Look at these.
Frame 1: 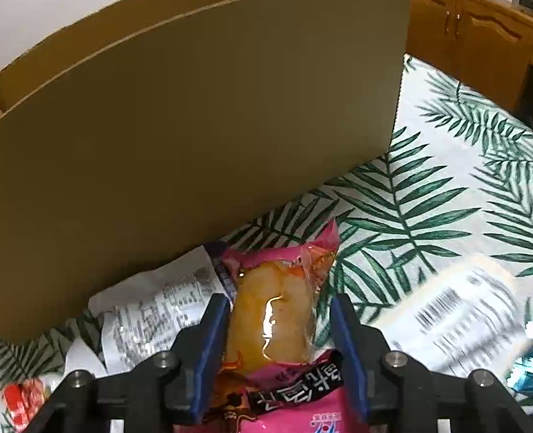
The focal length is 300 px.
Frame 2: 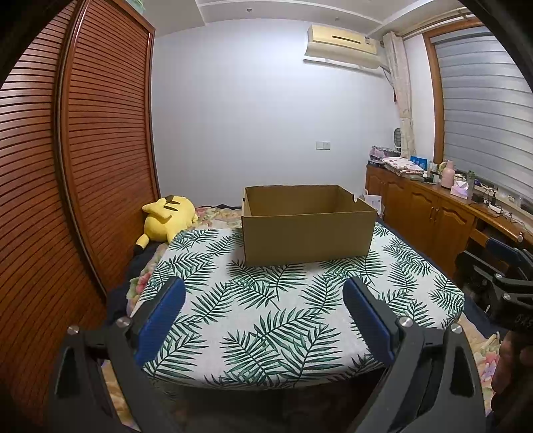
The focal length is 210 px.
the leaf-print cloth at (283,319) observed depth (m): 0.31
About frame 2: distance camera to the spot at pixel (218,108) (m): 1.85
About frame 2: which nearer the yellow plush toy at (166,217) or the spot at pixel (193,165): yellow plush toy at (166,217)
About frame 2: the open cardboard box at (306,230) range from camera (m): 0.42
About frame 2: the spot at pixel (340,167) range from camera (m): 2.22
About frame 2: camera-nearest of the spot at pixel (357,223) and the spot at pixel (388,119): spot at pixel (357,223)
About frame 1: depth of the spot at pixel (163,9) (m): 0.24
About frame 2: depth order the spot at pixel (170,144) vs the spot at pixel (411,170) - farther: spot at pixel (170,144)
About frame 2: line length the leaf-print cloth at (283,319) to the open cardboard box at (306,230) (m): 0.19
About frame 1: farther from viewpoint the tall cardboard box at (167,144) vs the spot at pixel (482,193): spot at pixel (482,193)
